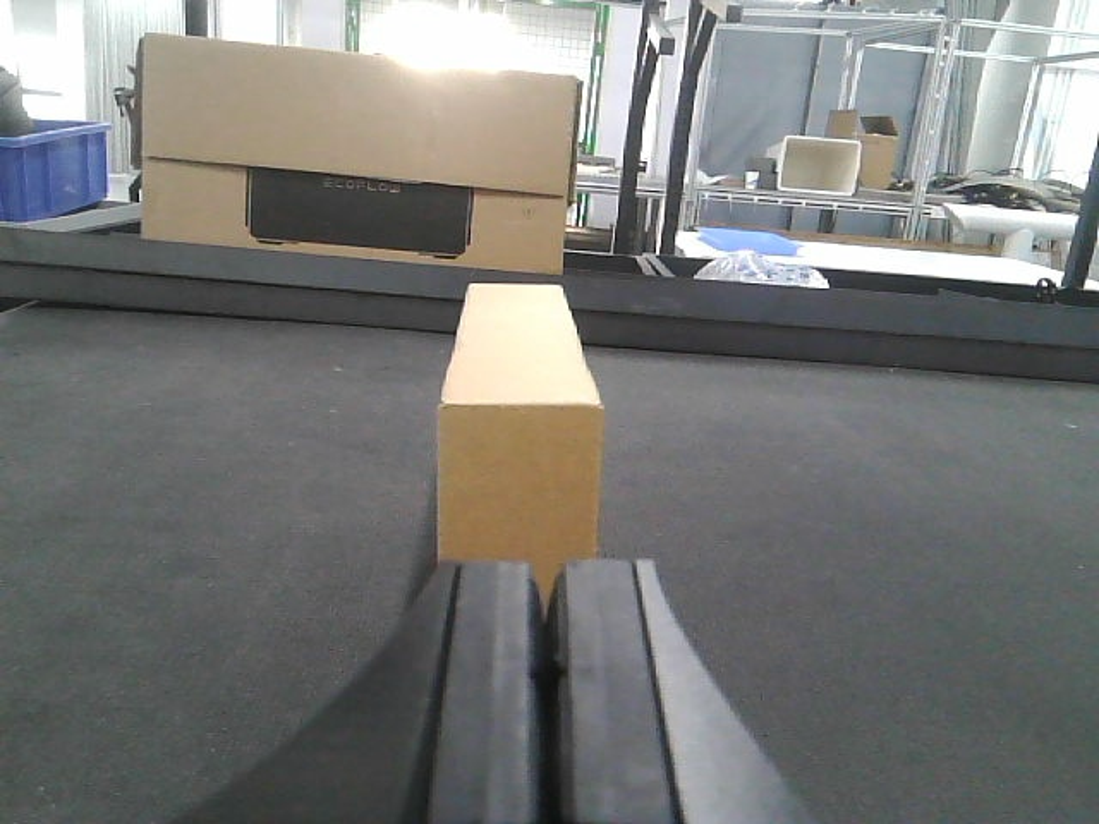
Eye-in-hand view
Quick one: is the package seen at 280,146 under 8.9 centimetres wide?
No

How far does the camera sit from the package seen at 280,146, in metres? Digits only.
0.943

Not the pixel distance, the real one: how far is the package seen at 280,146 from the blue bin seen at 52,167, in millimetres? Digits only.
1028

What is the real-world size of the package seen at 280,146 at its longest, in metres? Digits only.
0.477

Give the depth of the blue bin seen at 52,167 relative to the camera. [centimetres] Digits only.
169.8

